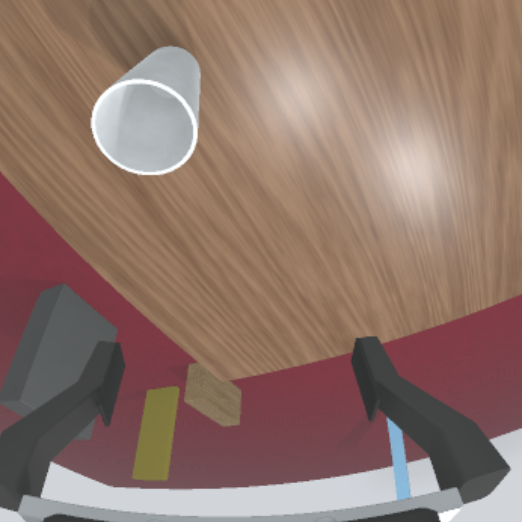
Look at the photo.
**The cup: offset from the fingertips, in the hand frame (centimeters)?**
Estimate: 7 cm left, 3 cm up and 26 cm forward.

